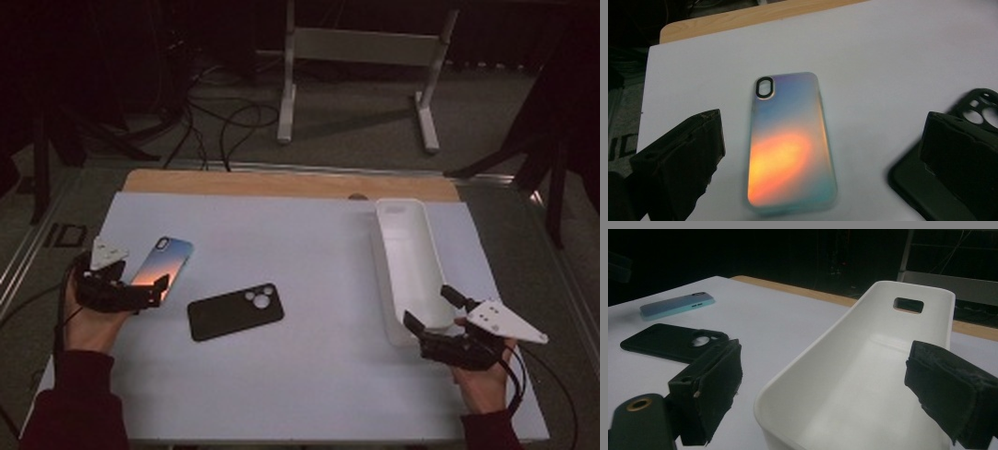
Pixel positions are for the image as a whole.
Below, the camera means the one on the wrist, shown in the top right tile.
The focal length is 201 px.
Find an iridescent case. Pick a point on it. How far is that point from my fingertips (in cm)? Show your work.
Where the fingertips would meet: pixel (820, 123), depth ≈ 11.4 cm
Iridescent case: pixel (789, 143), depth ≈ 18.7 cm
Forward = object depth − fingertip depth = 18.7 − 11.4 = 7.3 cm
Right of the fingertips ≈ -2.2 cm
Down from the fingertips ≈ 2.3 cm
Straight-line distance = √(forward² + right² + down²) = √(7.3² + (-2.2)² + 2.3²) = 8.0 cm
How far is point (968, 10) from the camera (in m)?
0.333
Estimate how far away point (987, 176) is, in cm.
6.1
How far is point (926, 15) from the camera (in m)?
0.326
